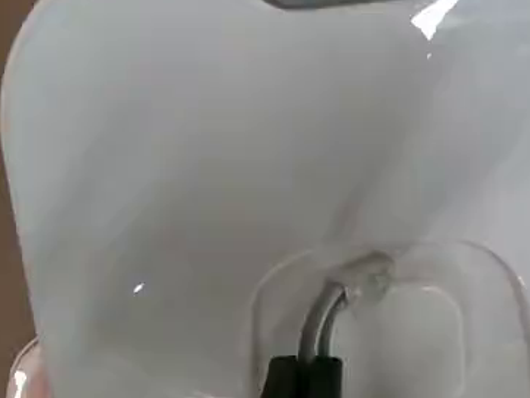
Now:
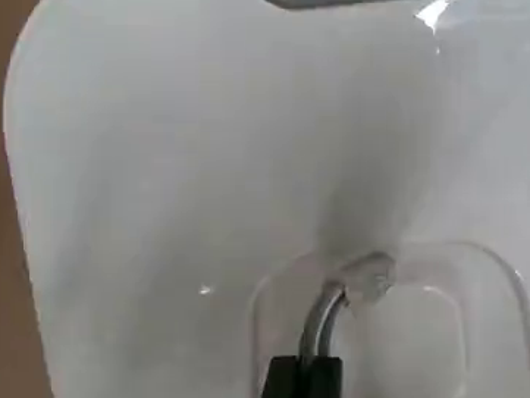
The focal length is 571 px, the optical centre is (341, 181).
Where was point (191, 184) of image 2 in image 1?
[146, 256]
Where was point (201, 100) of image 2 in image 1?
[165, 180]
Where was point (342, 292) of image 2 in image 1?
moved
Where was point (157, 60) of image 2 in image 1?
[127, 138]
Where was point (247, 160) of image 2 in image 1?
[202, 240]
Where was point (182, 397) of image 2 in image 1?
out of view
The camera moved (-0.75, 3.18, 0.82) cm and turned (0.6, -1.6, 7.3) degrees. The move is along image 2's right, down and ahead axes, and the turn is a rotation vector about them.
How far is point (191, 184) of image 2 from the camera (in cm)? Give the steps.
In image 1: (146, 256)
Lens distortion: small
With the camera's turn undone = (146, 256) rotated by (-0.6, 1.6, -7.3) degrees = (175, 284)
Disparity in y = 284 - 184 = 100 px
Pixels from centre = 284 - 181 = 103 px
Depth = (focal length * move down - pixels from centre * move ahead) / disparity = (571 * 3.18 - 103 * 0.82) / 100 = (1815.78 - 84.46) / 100 = 1731.32 / 100 = 17.3 cm
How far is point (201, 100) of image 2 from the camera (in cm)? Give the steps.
In image 1: (165, 180)
Lens distortion: small
With the camera's turn undone = (165, 180) rotated by (-0.6, 1.6, -7.3) degrees = (184, 207)
Disparity in y = 207 - 100 = 107 px
Pixels from centre = 207 - 181 = 26 px
Depth = (focal length * move down - pixels from centre * move ahead) / disparity = (571 * 3.18 - 26 * 0.82) / 107 = (1815.78 - 21.32) / 107 = 1794.46 / 107 = 16.8 cm
